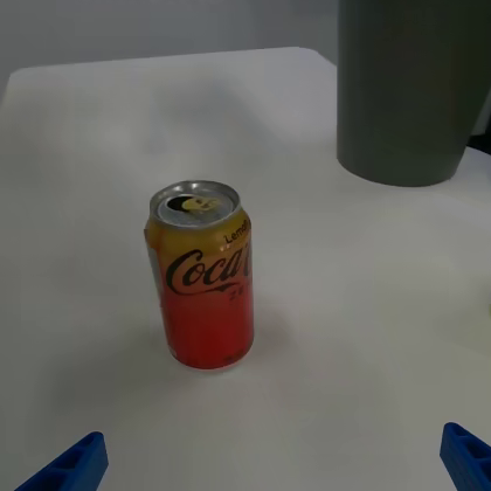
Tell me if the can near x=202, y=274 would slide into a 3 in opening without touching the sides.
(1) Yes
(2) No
(1)
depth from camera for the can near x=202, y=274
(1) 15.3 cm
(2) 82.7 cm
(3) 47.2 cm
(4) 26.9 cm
(4)
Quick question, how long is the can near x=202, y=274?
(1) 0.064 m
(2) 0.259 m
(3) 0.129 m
(3)
